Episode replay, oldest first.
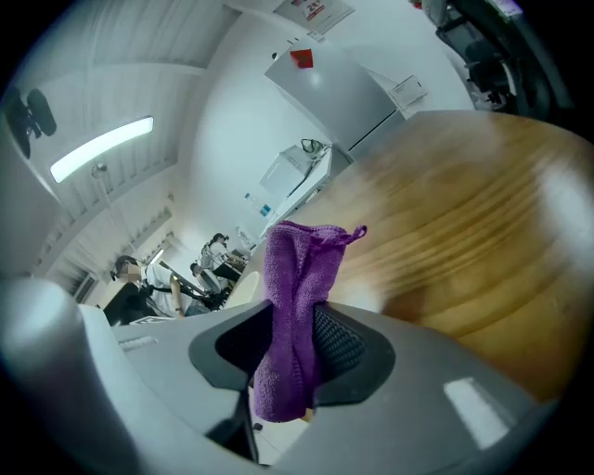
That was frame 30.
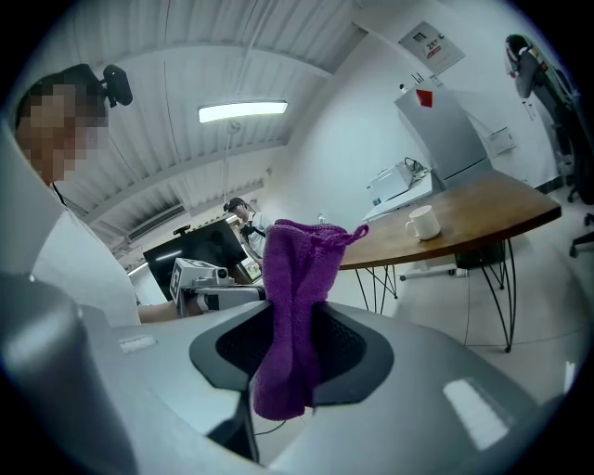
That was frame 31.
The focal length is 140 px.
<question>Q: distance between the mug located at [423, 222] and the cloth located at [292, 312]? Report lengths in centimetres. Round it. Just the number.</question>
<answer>51</answer>
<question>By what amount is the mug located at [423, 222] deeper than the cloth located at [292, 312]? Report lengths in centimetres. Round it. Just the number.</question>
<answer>27</answer>
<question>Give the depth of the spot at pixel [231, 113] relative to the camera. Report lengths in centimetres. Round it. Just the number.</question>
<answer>127</answer>
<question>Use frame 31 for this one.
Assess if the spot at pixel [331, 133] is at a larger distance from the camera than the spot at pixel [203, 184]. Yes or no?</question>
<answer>no</answer>
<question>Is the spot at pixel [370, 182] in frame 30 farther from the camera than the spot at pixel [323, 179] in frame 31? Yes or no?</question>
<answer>no</answer>
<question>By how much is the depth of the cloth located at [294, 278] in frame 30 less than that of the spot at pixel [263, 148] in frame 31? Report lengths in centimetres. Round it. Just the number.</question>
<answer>262</answer>
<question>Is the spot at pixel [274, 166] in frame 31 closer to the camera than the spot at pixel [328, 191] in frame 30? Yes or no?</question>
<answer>no</answer>
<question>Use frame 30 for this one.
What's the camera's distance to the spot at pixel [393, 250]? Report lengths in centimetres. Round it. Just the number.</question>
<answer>14</answer>
